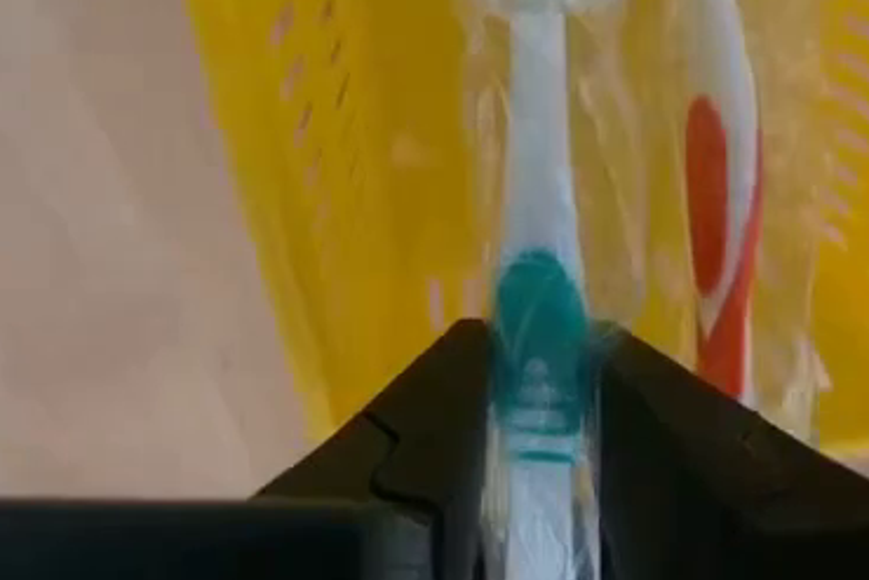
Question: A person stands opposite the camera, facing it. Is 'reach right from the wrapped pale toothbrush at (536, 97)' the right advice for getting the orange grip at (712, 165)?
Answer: no

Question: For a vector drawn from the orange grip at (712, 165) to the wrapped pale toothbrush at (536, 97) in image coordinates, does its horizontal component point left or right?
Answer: left

